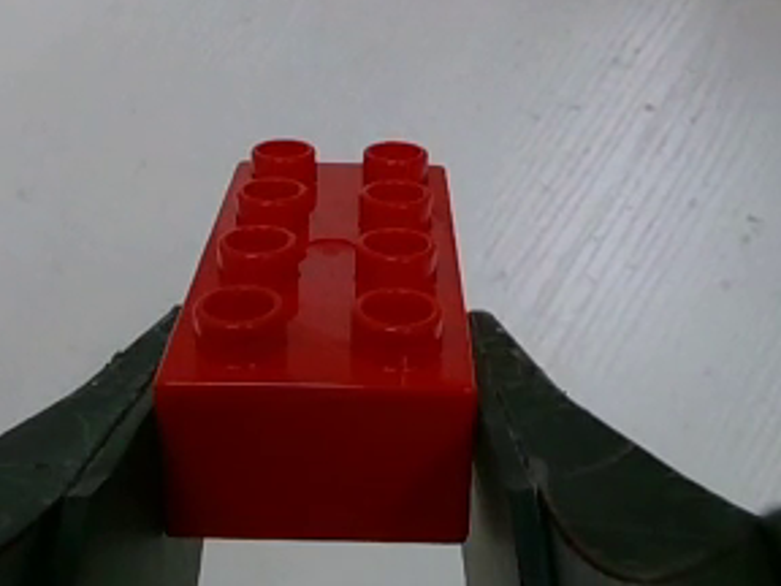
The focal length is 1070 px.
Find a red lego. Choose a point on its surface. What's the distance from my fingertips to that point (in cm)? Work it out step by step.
Where the fingertips would meet: at (329, 331), depth: about 14.9 cm
Red lego: at (318, 389), depth: about 10.4 cm
Forward = object depth - fingertip depth = 10.4 - 14.9 = -4.5 cm
Right of the fingertips: about 0.1 cm
Down from the fingertips: about 0.1 cm
Distance = sqrt(forward^2 + right^2 + down^2) = sqrt((-4.5)^2 + 0.1^2 + 0.1^2) = 4.5 cm
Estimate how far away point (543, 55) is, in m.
0.371
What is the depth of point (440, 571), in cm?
33.2
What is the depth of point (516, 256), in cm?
35.4
